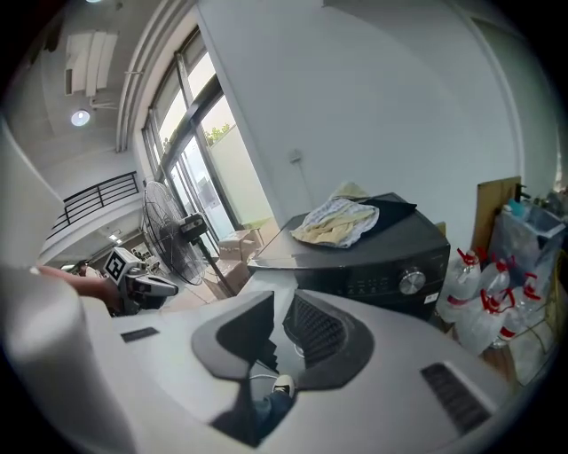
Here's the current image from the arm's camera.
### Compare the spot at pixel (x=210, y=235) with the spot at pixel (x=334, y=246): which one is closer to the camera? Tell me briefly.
The spot at pixel (x=334, y=246) sits closer.

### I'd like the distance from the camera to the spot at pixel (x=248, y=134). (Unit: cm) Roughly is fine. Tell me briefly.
Looks like 98 cm.

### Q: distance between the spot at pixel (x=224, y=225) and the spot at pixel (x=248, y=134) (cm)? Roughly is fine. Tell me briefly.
Best guess: 161 cm.

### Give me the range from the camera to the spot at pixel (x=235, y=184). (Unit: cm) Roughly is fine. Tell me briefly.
About 171 cm.

